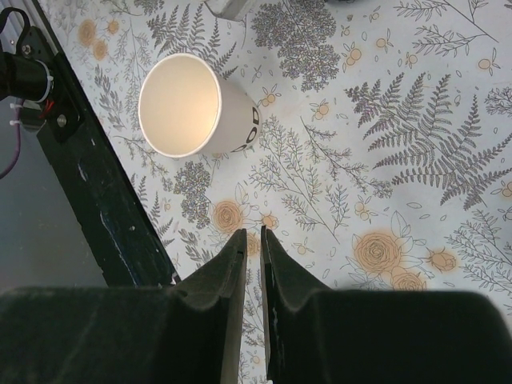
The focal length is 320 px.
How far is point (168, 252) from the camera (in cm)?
42.0
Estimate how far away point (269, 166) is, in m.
0.35
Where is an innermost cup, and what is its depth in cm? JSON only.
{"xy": [178, 99], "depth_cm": 30.6}
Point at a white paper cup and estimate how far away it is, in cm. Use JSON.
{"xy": [193, 112], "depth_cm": 32.8}
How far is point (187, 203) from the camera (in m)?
0.40
